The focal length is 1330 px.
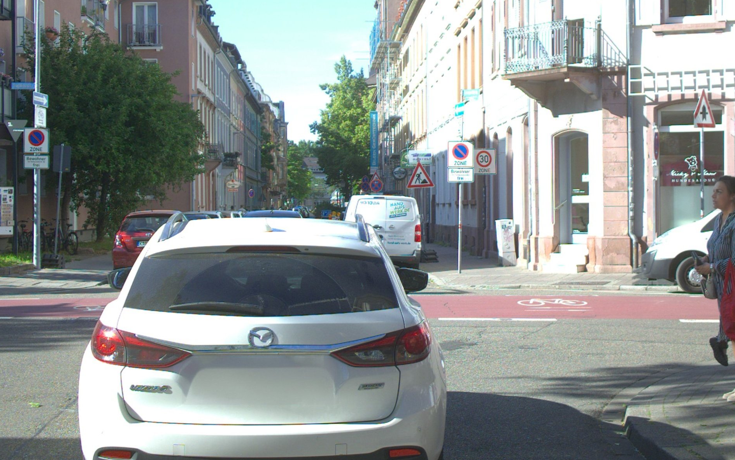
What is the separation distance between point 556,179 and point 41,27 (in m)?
20.3

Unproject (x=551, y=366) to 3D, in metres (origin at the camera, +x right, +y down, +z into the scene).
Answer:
(1.74, 1.28, 12.62)

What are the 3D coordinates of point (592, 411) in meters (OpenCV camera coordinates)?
(1.69, 1.35, 10.05)

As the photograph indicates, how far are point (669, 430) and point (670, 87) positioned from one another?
64.0ft

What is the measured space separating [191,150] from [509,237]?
11.5m

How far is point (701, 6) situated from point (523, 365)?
72.4 ft

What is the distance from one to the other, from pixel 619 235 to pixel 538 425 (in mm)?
18816

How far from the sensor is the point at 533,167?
32105 mm

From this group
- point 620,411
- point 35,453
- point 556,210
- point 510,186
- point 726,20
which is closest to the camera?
point 35,453

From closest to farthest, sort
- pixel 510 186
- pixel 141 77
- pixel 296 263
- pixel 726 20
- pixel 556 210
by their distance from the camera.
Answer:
pixel 296 263 < pixel 726 20 < pixel 556 210 < pixel 510 186 < pixel 141 77

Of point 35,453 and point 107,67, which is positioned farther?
point 107,67

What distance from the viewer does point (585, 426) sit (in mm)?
9312

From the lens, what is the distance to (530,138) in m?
32.6

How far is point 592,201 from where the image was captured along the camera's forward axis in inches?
1136

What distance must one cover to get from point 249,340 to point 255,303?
2.64 feet

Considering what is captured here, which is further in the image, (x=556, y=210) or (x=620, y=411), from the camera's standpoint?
(x=556, y=210)

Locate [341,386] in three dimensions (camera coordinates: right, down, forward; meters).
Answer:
(-0.12, 0.68, 5.84)

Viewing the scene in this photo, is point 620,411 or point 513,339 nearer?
point 620,411

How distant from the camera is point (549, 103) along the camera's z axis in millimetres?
29284

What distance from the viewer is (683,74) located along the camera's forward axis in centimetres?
2714

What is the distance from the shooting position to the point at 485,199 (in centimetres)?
4228

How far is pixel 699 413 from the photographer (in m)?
9.36

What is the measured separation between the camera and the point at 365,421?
5.87 meters
